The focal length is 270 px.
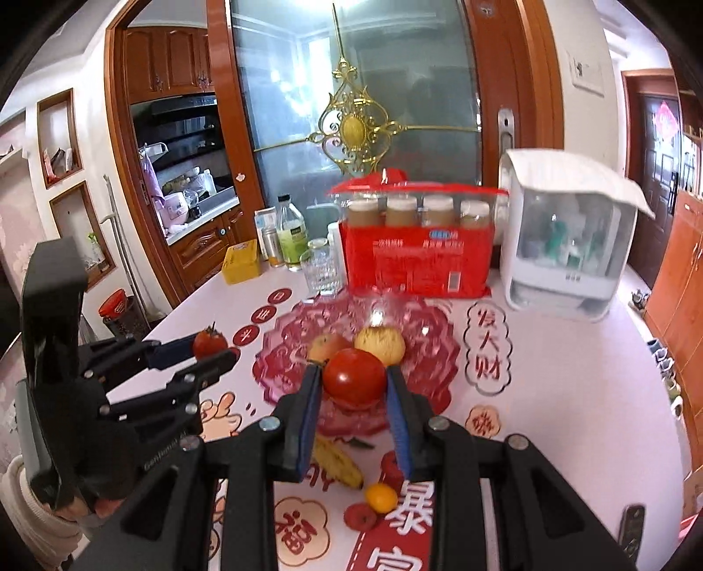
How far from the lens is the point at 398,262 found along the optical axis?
49.0 cm

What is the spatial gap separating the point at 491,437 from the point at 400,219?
0.375 metres

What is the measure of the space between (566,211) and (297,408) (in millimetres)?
484

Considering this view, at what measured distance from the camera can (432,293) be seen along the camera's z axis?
0.515 m

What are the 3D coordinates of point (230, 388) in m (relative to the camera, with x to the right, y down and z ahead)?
(-0.203, 0.143, 0.400)

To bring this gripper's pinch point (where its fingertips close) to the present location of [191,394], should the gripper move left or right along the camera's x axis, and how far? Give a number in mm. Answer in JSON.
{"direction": "left", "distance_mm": 98}

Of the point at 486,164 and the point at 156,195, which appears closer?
the point at 486,164

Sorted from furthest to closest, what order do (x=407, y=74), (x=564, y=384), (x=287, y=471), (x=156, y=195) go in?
(x=156, y=195) > (x=407, y=74) > (x=564, y=384) > (x=287, y=471)

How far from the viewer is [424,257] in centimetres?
47.1

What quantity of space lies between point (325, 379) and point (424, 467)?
0.195ft

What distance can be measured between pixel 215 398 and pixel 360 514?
0.982 feet

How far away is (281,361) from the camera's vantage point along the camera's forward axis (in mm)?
379

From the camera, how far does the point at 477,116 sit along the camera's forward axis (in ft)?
1.407

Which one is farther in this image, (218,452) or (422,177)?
(422,177)

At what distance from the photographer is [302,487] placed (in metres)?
0.263

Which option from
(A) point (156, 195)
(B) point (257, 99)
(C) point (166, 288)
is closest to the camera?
(B) point (257, 99)

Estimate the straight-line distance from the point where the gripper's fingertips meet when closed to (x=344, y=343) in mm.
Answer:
257

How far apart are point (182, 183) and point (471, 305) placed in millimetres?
1841

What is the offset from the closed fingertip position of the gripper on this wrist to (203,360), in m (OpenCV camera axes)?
(-0.104, 0.004, 0.033)

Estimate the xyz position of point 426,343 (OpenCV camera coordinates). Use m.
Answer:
(0.109, 0.060, 0.381)

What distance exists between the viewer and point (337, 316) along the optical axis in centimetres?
46.2

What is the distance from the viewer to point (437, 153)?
522 mm

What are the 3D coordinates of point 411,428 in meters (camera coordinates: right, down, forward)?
(0.018, 0.038, 0.074)

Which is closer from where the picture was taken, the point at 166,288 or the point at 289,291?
the point at 289,291

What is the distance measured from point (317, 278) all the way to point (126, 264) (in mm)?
1357

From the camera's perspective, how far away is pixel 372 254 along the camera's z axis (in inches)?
19.39

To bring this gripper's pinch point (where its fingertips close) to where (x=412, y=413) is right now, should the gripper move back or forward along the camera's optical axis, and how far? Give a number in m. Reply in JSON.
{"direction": "back", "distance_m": 0.049}
